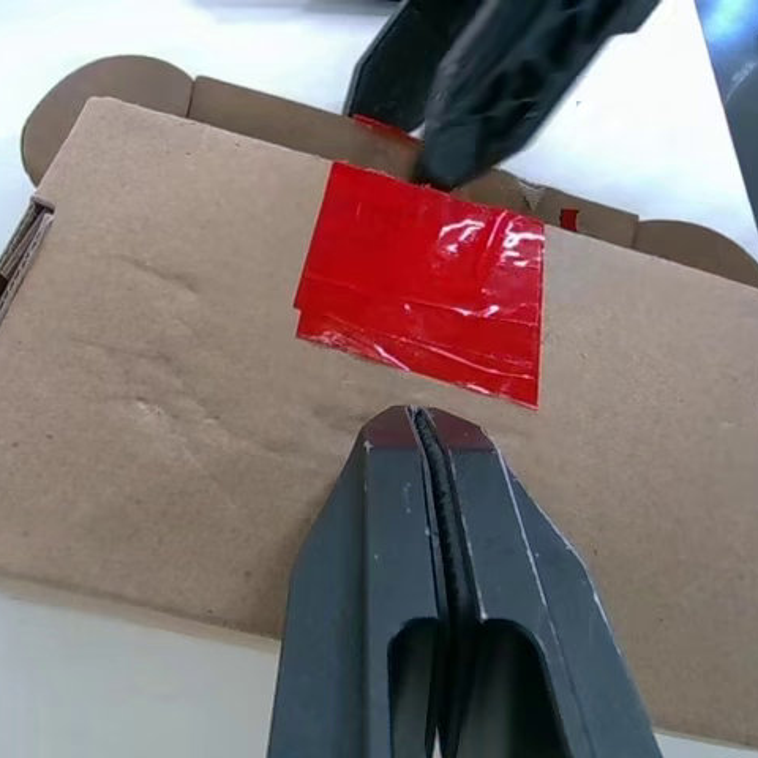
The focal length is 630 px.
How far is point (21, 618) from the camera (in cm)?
11.8
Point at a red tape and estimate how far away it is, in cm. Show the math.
Pixel: (424, 292)
Edges: (309, 247), (542, 316)
Size in pixels = sqrt((542 - 309)**2 + (316 - 247)**2) = 243 px
True size ~ 4.6 cm
Distance = focal length * true size / size in pixels = 630 * 4.6 / 243 = 11.9 cm
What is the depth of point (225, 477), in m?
0.10
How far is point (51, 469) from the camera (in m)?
0.09
